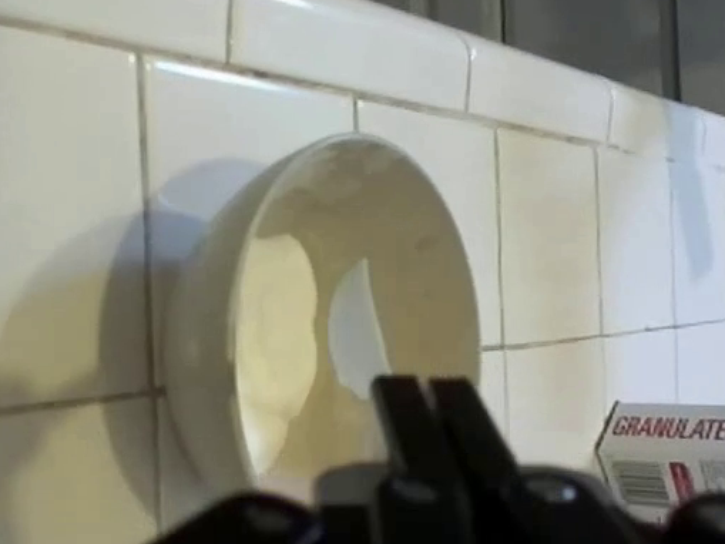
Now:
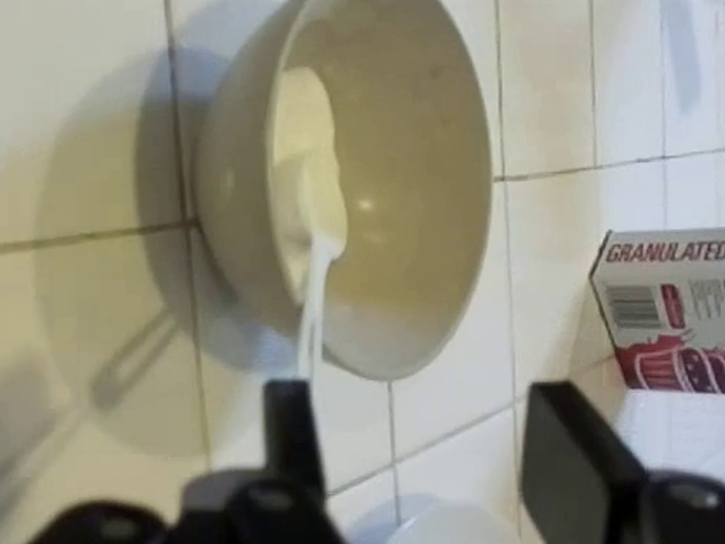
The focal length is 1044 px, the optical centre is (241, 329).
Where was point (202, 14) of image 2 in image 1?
[182, 178]
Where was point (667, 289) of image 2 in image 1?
[676, 468]
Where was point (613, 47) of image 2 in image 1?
[620, 215]
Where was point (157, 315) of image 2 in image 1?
[116, 491]
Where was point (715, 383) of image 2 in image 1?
out of view
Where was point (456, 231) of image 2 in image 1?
hidden
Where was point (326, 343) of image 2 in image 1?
hidden
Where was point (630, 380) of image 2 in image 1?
out of view
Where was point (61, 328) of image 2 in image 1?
[6, 504]
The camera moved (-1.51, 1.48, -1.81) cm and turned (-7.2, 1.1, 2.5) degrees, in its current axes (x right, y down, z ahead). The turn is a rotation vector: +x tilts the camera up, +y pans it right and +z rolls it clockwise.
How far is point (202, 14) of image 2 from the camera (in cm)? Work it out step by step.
Match in image 1: (182, 178)
Lens distortion: small
With the camera's turn undone = (182, 178) rotated by (7.2, -1.1, -2.5) degrees = (150, 44)
Shift in x = 150 - 202 = -52 px
Pixels from centre = 150 - 241 = -91 px
Depth = (focal length × move right - pixels from centre × move ahead) / shift = (1044 × (-1.51) - (-91) × (-1.81)) / (-52) = (-1576.44 - 164.71) / (-52) = -1741.15 / (-52) = 33.5 cm
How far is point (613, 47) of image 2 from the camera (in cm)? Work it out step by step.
Match in image 1: (620, 215)
Lens distortion: small
With the camera's turn undone = (620, 215) rotated by (7.2, -1.1, -2.5) degrees = (598, 65)
Shift in y = 65 - 47 = 18 px
Pixels from centre = 65 - 329 = -264 px
Depth = (focal length × move down - pixels from centre × move ahead) / shift = (1044 × 1.48 - (-264) × (-1.81)) / 18 = (1545.12 - 477.84) / 18 = 1067.28 / 18 = 59.3 cm
